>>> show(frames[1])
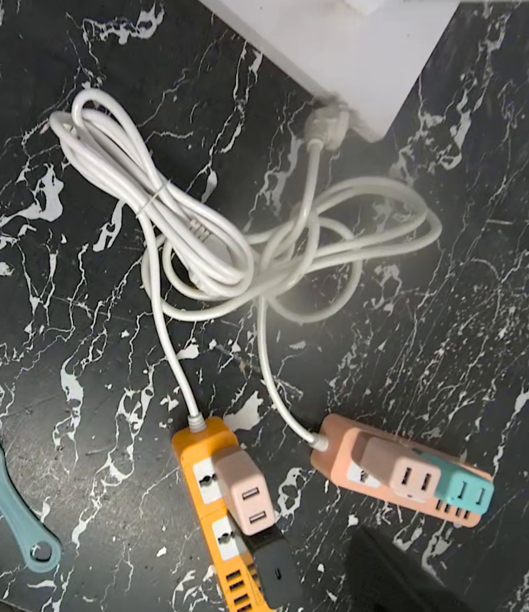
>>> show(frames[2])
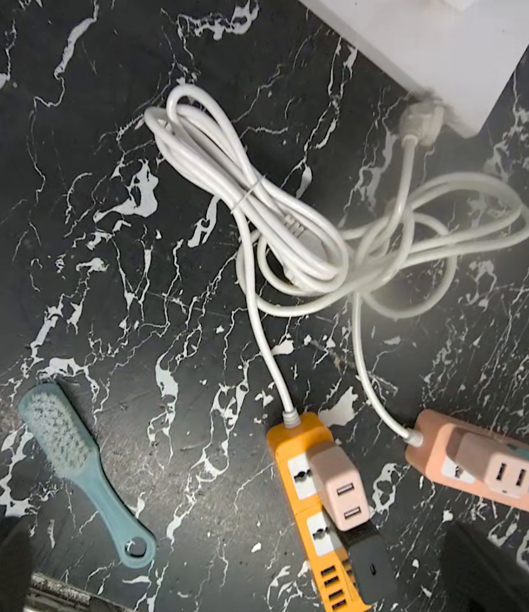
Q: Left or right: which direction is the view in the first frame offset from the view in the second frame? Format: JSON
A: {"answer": "right"}
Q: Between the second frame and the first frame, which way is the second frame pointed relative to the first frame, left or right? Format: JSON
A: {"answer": "left"}
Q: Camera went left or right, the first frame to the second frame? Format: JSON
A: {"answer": "left"}
